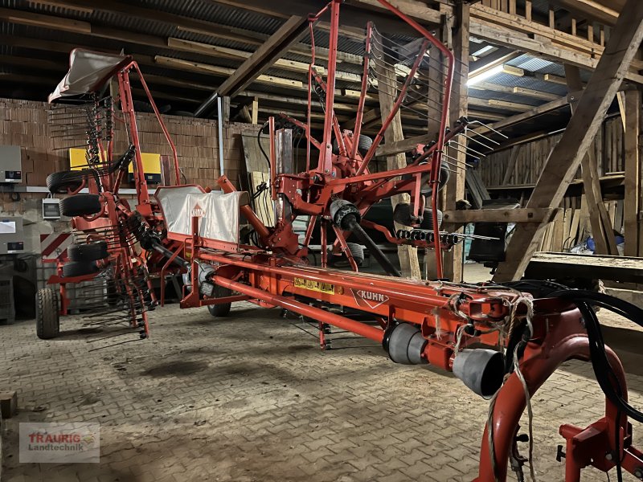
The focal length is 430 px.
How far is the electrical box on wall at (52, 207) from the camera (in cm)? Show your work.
Edges: (51, 198), (51, 219)
True size ≈ 32.8 cm
Apparent size = 219 − 198 = 21 px
Depth = focal length × true size / apparent size = 430 × 32.8 / 21 = 671.6 cm
